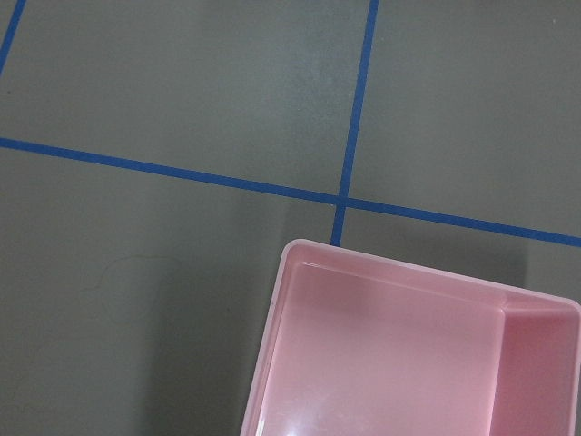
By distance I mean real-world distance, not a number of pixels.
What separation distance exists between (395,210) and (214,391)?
260mm

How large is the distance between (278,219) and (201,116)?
0.142m

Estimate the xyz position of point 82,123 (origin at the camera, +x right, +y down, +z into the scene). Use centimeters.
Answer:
(-22.9, -10.1, 45.9)

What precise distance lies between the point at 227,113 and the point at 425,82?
225 mm

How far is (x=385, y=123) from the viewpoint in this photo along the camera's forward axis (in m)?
0.464

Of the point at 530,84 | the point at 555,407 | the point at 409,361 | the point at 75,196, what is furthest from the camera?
the point at 530,84

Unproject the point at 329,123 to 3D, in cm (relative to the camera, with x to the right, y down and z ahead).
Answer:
(4.1, -10.3, 46.3)

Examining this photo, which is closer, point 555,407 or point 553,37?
point 555,407

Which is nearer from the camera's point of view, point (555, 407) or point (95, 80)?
point (555, 407)

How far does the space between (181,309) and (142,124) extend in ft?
0.669

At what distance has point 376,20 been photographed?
19.13 inches

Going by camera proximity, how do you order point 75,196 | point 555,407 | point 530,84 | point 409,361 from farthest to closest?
point 530,84, point 75,196, point 409,361, point 555,407

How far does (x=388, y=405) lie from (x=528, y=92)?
0.374m

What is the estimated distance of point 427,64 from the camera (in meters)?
0.477

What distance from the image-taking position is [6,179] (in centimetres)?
44.7

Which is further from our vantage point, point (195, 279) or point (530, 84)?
point (530, 84)

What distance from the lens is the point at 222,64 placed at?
0.474m

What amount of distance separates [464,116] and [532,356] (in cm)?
25.5

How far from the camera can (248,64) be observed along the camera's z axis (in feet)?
1.554

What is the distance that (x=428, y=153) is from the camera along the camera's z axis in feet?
1.507

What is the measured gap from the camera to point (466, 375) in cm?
41.5

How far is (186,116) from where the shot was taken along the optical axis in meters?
0.462

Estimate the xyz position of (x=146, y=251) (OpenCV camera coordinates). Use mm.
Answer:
(-151, 36, 436)
